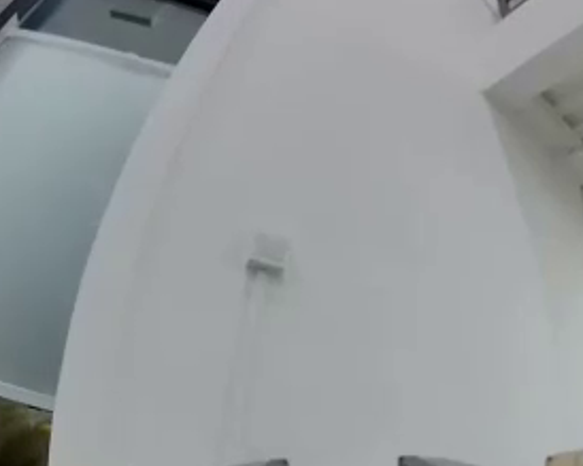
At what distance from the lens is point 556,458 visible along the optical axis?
87.0 cm

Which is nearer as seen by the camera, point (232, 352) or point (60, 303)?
point (232, 352)

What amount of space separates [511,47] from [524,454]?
1.902 meters

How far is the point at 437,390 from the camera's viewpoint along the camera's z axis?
0.800 metres

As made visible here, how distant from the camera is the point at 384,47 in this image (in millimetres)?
1196

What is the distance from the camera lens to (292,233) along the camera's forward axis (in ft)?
2.648

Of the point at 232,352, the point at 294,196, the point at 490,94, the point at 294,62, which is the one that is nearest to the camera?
the point at 232,352

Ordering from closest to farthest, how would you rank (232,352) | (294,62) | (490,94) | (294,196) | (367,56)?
(232,352)
(294,196)
(294,62)
(367,56)
(490,94)

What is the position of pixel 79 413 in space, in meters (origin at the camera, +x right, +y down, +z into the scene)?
(-0.420, 0.318, 0.508)

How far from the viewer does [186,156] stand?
2.542 ft

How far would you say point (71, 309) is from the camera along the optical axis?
2.835 ft

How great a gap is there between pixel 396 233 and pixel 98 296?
77.5cm

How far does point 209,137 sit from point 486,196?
1.029 meters

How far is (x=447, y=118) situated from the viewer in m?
1.212

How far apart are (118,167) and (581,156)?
8.363 ft

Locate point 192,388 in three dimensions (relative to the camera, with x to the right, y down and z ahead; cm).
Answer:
(-21.5, 31.1, 61.0)

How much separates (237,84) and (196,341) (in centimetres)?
68.1

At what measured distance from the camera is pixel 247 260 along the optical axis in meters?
0.738

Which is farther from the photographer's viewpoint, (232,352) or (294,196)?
(294,196)

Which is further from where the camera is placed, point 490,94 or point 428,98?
point 490,94

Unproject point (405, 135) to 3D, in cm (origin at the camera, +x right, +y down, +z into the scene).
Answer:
(38.0, -35.0, 107.4)

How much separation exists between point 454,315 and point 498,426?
1.527 feet

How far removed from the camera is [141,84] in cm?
117.6
